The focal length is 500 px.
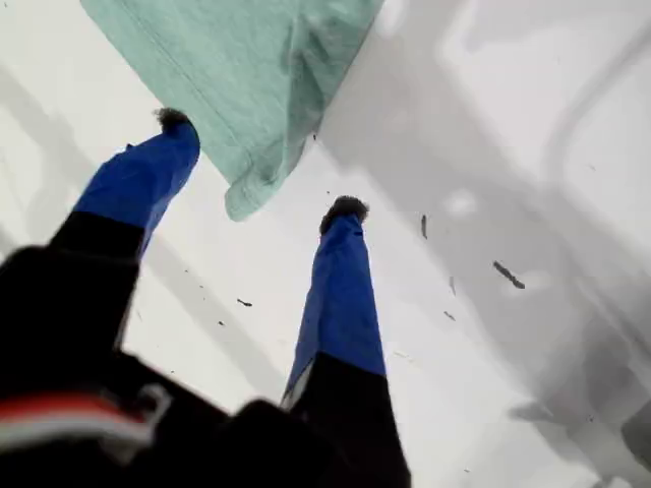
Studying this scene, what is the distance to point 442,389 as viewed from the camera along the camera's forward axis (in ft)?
0.808

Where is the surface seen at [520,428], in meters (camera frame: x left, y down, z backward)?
(-0.092, 0.086, -0.234)

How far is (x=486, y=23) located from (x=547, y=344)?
12.8 cm

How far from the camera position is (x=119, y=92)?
0.265 metres

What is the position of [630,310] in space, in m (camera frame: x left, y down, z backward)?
(-0.114, 0.024, -0.186)

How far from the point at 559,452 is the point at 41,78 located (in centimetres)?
33.8

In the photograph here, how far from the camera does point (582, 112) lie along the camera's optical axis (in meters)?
0.165

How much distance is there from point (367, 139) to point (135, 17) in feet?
0.418

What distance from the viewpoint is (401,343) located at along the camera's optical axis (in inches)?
9.70

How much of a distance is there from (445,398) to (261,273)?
11.4cm

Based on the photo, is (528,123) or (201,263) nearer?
(528,123)

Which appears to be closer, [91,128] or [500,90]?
[500,90]

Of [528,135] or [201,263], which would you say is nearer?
[528,135]

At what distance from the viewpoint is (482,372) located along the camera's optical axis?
9.07 inches

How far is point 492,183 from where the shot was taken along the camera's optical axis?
0.190 m

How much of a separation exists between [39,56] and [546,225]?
0.280 metres

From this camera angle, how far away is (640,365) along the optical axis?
0.635 ft

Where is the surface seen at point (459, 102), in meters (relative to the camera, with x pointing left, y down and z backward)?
(-0.050, -0.052, -0.183)

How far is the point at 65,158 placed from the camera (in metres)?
0.314

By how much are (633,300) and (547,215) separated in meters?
0.044

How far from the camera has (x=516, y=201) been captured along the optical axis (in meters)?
0.188
